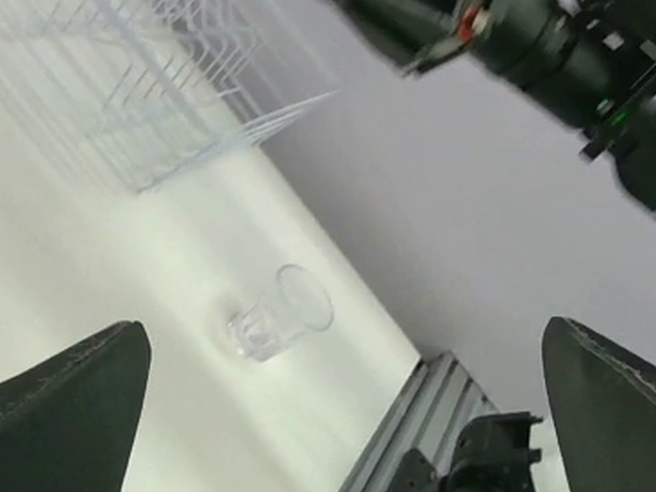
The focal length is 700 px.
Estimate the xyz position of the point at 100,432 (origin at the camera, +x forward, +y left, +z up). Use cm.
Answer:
(12.2, 4.0, -3.3)

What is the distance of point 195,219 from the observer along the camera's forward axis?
65.4cm

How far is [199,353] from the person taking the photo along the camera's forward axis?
1.825 ft

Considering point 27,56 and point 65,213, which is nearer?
point 65,213

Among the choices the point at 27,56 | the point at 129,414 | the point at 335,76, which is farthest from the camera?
the point at 335,76

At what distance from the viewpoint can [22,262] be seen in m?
0.481

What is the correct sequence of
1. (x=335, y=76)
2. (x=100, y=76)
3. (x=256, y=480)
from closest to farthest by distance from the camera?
(x=256, y=480), (x=100, y=76), (x=335, y=76)

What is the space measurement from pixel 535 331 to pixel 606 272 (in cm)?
11.1

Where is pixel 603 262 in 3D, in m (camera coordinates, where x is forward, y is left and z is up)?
(0.779, -0.310, -0.018)

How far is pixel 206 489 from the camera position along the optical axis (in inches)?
19.12

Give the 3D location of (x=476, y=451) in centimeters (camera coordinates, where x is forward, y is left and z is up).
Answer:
(53.6, -11.5, -15.9)

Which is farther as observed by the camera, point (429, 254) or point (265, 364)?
point (429, 254)

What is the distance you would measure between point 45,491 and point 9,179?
464 mm

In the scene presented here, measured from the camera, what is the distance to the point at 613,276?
779mm

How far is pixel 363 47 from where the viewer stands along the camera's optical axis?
806 millimetres

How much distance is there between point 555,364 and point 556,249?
0.690 m

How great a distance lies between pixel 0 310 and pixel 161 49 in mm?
428

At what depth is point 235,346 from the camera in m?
0.593

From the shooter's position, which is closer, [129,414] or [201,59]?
[129,414]

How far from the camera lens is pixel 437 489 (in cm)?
56.0

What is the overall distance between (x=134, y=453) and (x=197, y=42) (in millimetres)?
542

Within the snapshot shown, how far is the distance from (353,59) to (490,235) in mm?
261

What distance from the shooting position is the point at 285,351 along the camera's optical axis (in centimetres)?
63.9
